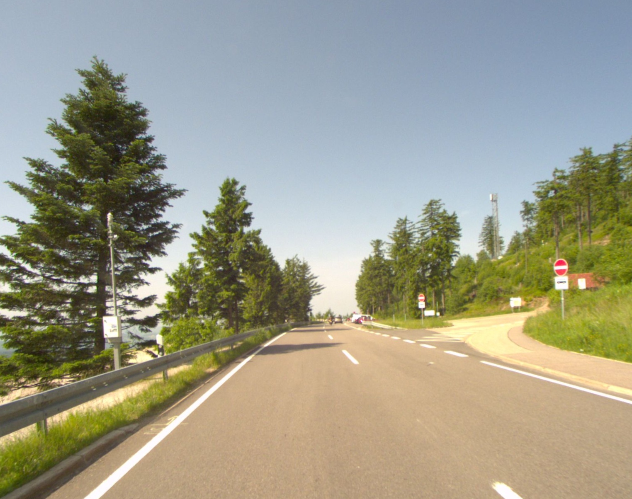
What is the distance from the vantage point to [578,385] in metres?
7.55

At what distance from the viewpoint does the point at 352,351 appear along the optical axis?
15.5 m

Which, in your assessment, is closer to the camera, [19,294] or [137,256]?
[19,294]

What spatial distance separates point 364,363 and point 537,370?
186 inches

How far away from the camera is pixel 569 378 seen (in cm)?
826

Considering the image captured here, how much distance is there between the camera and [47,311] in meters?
14.0

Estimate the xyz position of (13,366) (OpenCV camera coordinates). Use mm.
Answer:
(-9854, 3754, 11309)

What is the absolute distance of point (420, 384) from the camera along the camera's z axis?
826 centimetres

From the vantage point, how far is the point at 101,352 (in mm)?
13473

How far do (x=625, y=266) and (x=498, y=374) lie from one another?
1641cm

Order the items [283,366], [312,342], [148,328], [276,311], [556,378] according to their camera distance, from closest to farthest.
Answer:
[556,378], [283,366], [148,328], [312,342], [276,311]

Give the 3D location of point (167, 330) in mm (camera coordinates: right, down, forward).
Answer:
(-9601, 5198, 23291)

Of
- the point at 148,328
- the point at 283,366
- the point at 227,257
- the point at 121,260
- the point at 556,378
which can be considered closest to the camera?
the point at 556,378

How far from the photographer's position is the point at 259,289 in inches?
1979

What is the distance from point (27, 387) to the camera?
1075 cm

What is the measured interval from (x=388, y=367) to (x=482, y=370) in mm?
2474

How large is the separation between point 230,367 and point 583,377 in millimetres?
9429

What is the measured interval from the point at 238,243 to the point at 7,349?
2267cm

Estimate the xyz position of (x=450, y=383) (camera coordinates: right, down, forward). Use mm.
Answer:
(3004, 3010, 8280)

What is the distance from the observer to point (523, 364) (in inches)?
400

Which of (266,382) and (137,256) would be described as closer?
(266,382)

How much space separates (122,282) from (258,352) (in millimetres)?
6242

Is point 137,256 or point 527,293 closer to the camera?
point 137,256
